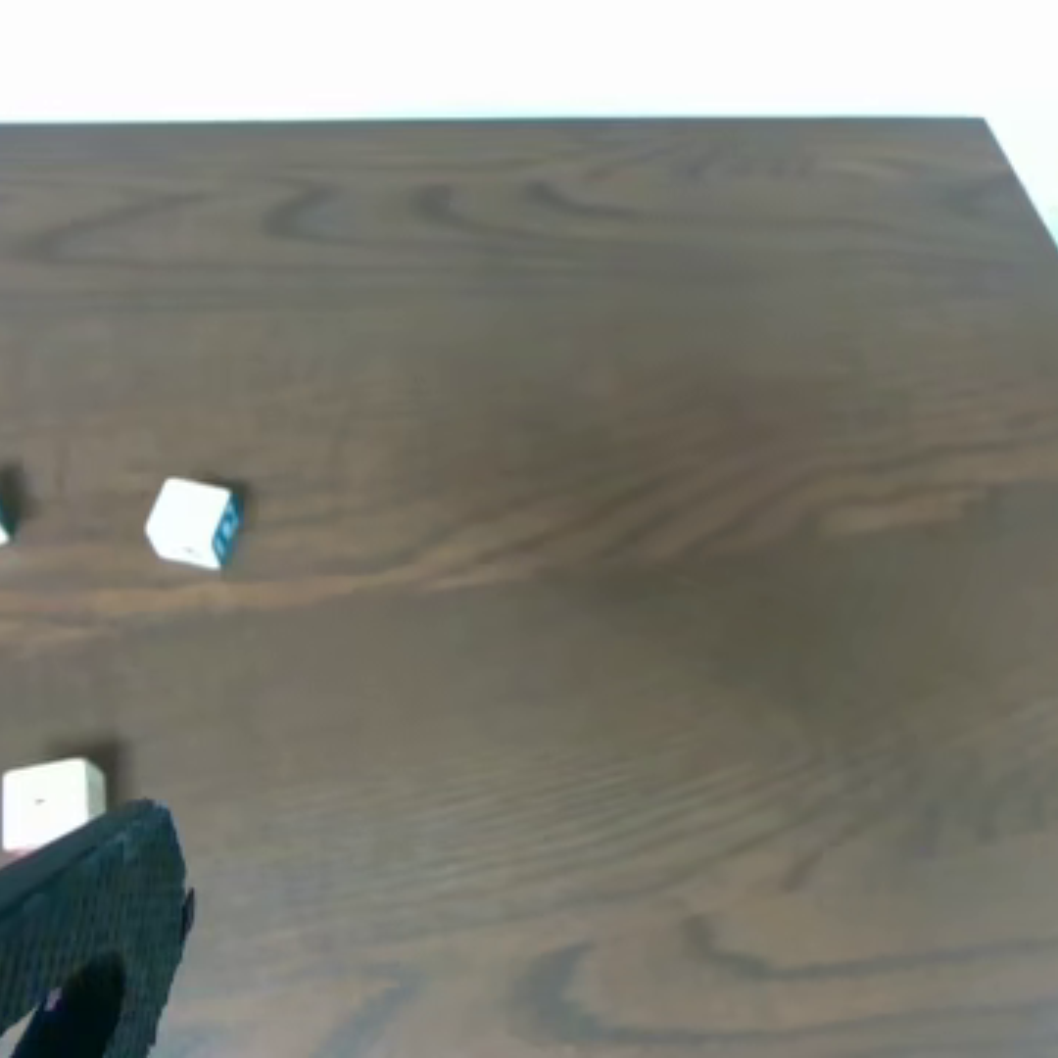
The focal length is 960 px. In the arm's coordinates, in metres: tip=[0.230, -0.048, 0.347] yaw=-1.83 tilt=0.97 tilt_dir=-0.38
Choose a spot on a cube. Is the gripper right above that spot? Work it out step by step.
Cube: at (54, 792)
Spot straight below the gripper: (484, 1032)
Gap right in the picture ~ -0.181 m
Gap up in the picture ~ 0.081 m
Picture right, in the arm's axes = (cos(yaw), sin(yaw)) = (cos(-1.83), sin(-1.83)) = (-0.256, -0.967)
Picture up, in the arm's axes = (-sin(yaw), cos(yaw)) = (0.967, -0.256)
Move = gap right * picture right + gap up * picture up = -0.181 * (-0.256, -0.967) + 0.081 * (0.967, -0.256) = (0.125, 0.154) m
Target = tip + move = (0.230, -0.048) + (0.125, 0.154) = (0.355, 0.106) m
Length of the move = sqrt(0.125**2 + 0.154**2) = 0.198 m
Lined up (within 0.02 m)? 0.198 >= 0.02, so no
